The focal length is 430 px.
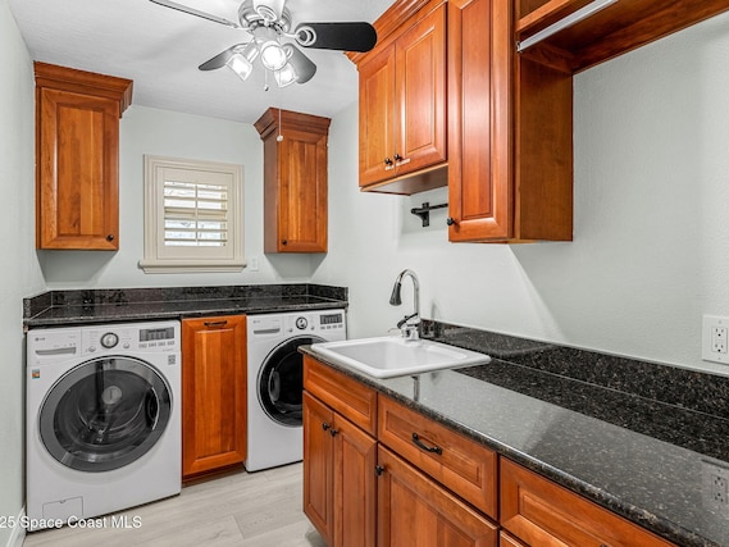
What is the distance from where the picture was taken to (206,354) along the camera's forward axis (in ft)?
8.71

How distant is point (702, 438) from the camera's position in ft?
3.20

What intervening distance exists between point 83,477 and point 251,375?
980mm

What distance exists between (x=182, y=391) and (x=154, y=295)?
3.01 ft

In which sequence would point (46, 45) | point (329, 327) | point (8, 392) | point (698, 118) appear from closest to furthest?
point (698, 118), point (8, 392), point (46, 45), point (329, 327)

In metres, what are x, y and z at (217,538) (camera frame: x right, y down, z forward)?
(-0.72, 1.31, 2.14)

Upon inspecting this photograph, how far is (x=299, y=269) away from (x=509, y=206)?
2611 mm

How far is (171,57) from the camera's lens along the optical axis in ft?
7.87

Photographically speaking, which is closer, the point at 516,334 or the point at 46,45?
the point at 516,334

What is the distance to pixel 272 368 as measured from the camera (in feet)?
9.37

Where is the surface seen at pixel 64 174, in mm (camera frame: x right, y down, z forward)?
(-1787, -589, 2620)

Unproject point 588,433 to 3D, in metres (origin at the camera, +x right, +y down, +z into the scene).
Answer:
(0.54, 0.38, 1.01)

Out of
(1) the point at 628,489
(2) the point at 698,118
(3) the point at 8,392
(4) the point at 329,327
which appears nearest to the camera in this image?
(1) the point at 628,489

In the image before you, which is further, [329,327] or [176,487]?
[329,327]

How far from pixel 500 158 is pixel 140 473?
248 centimetres

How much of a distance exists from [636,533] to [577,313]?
884mm

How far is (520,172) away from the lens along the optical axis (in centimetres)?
136

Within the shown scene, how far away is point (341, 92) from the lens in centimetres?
289

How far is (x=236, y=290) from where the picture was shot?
137 inches

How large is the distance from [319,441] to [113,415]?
1.24m

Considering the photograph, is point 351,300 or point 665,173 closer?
point 665,173

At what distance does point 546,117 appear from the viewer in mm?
1439

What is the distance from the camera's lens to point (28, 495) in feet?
7.17
